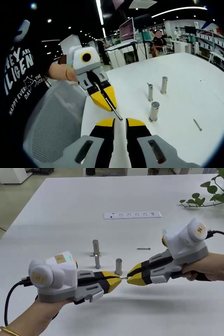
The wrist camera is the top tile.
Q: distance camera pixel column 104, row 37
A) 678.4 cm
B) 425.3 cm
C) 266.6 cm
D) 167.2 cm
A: B)
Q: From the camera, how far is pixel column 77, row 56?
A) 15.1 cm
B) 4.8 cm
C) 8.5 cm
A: A)
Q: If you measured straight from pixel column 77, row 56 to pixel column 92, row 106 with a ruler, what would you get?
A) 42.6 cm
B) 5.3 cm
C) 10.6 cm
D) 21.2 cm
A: D)
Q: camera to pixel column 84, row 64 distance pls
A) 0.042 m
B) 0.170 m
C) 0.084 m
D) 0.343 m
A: B)
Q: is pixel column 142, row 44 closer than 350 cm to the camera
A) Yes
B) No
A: A)
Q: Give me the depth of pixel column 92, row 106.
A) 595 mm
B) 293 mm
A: B)
